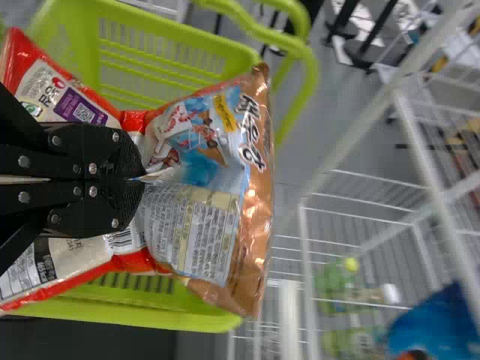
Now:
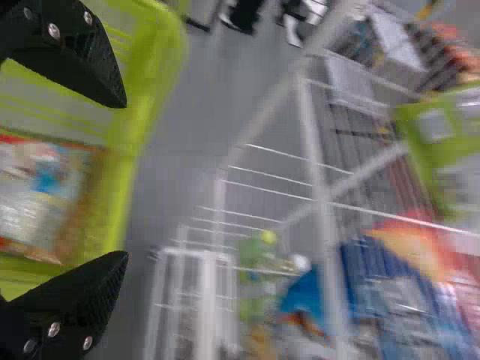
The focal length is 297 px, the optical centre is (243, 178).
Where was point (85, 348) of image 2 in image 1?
on the gripper
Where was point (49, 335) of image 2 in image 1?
on the gripper
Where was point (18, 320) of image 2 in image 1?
on the gripper
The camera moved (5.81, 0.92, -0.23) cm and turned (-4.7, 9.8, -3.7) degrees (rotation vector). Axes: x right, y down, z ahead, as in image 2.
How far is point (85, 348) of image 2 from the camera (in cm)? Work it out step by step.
Match in image 1: it moves with the camera, so can't triangulate
Estimated depth ≈ 10.5 cm
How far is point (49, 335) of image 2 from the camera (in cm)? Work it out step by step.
Match in image 1: it moves with the camera, so can't triangulate
Estimated depth ≈ 8.9 cm
